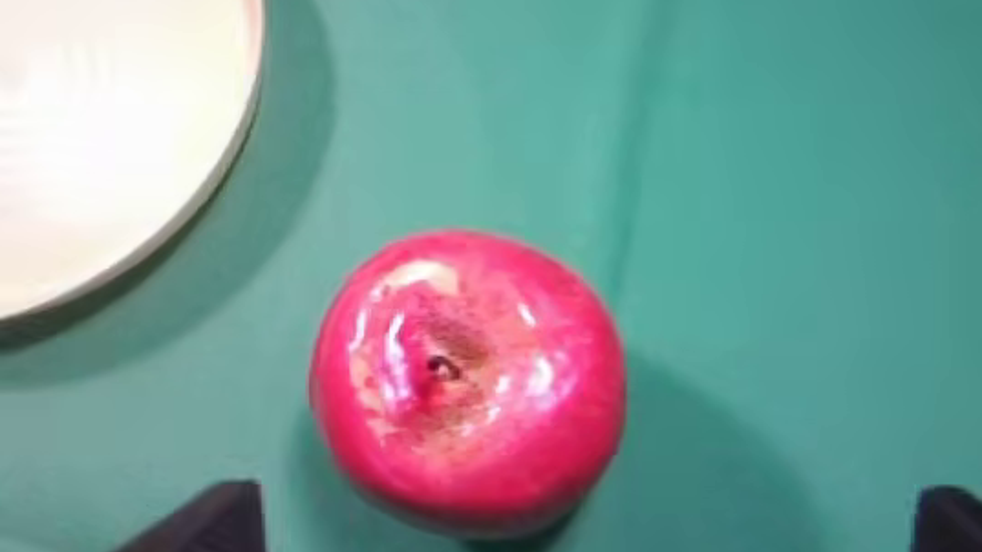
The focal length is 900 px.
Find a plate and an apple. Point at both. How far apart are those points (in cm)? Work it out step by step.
Plate: at (88, 74), depth ≈ 31.1 cm
Apple: at (470, 381), depth ≈ 20.5 cm
Offset across the image ≈ 17.2 cm
Depth offset = 31.1 − 20.5 = 10.6 cm
Straight-line distance = √(offset across the image² + depth offset²) = √(17.2² + 10.6²) = 20.2 cm
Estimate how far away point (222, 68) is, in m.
0.306
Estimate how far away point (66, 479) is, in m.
0.273
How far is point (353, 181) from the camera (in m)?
0.297
